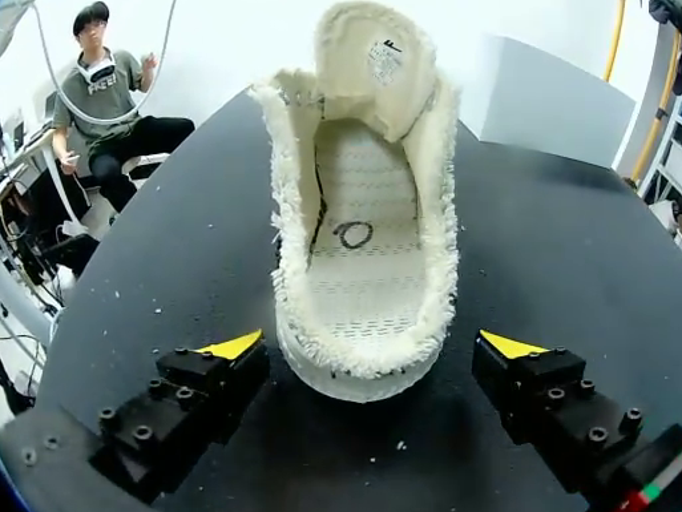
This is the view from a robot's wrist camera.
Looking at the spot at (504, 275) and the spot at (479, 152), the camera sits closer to the spot at (504, 275).
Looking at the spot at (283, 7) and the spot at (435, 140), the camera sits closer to the spot at (435, 140).
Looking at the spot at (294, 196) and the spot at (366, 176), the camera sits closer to the spot at (294, 196).
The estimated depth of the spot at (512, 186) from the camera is 9 inches.
